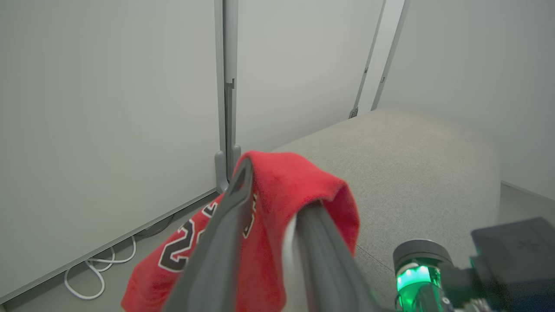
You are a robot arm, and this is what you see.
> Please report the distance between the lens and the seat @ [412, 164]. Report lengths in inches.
The seat @ [412, 164] sits about 22.5 inches away.
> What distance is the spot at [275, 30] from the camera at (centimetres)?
Depth: 74.4 centimetres.
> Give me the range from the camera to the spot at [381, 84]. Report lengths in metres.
The camera is 1.330 metres from the spot at [381, 84].
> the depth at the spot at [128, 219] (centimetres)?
The spot at [128, 219] sits about 62.9 centimetres away.
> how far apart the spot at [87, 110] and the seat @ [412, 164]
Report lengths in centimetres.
Around 80.4 centimetres, point to point.
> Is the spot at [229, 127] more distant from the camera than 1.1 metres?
no
